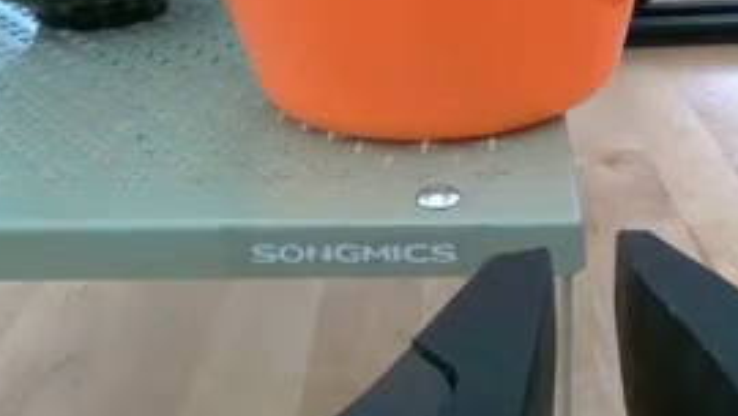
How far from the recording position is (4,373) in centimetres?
41.1

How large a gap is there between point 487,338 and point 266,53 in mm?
141

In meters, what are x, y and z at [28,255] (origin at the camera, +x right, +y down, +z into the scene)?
(-0.070, 0.009, 0.196)

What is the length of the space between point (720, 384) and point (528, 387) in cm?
1.5

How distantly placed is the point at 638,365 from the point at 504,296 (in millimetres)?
17

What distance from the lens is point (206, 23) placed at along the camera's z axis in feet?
1.036

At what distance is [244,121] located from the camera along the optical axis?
0.231 metres

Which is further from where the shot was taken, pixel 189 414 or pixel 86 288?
pixel 86 288

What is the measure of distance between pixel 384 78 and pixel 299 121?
0.042 m

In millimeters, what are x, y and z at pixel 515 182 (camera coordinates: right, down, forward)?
(31, -5, 184)

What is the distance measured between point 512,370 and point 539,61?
0.134 meters

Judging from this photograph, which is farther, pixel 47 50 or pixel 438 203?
pixel 47 50

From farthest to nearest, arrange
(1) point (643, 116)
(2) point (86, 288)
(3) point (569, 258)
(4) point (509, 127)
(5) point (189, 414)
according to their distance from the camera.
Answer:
(1) point (643, 116) → (2) point (86, 288) → (5) point (189, 414) → (4) point (509, 127) → (3) point (569, 258)

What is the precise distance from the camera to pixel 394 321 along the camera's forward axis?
0.423 m

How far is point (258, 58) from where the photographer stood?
0.704 ft

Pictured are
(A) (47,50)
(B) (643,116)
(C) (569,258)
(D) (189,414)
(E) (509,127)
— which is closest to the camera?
(C) (569,258)

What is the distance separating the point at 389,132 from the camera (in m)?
0.202

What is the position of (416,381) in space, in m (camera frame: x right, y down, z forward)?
(0.004, 0.013, 0.071)

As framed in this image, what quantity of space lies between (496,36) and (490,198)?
3.5 centimetres

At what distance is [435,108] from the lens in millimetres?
195

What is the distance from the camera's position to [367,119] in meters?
0.201

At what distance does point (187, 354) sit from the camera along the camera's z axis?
41.8cm

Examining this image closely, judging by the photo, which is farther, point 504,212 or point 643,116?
point 643,116
